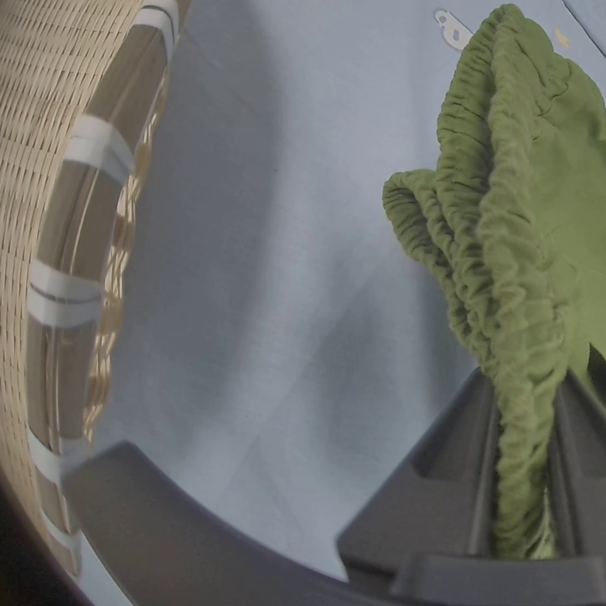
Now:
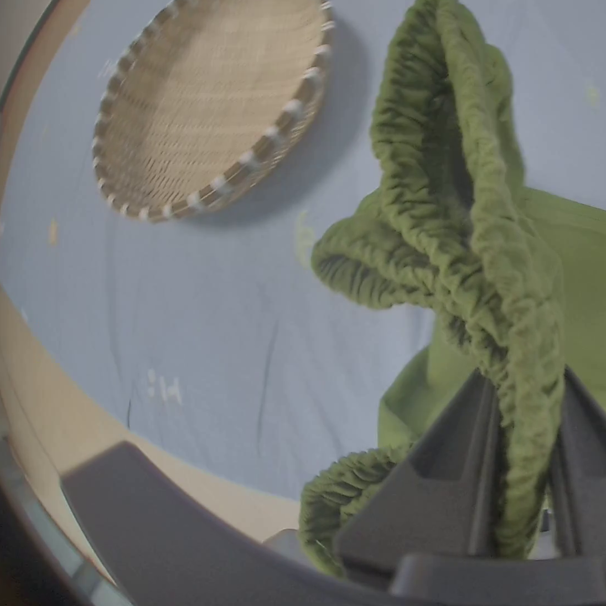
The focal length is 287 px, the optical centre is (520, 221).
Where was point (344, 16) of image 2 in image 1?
out of view
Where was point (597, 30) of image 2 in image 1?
out of view
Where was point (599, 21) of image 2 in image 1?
out of view
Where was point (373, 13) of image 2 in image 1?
out of view
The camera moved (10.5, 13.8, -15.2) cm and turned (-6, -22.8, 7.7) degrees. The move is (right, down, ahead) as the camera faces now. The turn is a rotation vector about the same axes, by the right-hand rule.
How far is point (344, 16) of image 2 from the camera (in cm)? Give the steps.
Same point in image 1: out of view, so can't triangulate
Depth by eye ≈ 27.9 cm
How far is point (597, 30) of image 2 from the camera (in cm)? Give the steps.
Same point in image 1: out of view, so can't triangulate
Depth by eye ≈ 44.7 cm
